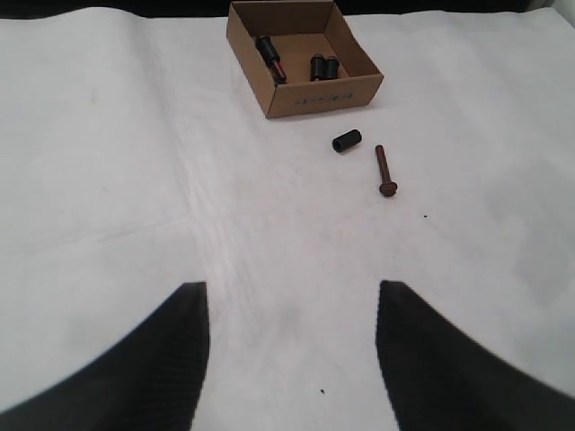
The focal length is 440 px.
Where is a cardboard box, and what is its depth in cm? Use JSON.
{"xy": [304, 29], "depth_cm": 64.2}
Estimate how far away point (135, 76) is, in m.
0.52
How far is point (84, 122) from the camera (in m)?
0.47
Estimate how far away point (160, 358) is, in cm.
8.1
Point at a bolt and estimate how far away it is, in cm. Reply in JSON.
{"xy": [388, 188], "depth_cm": 51.0}
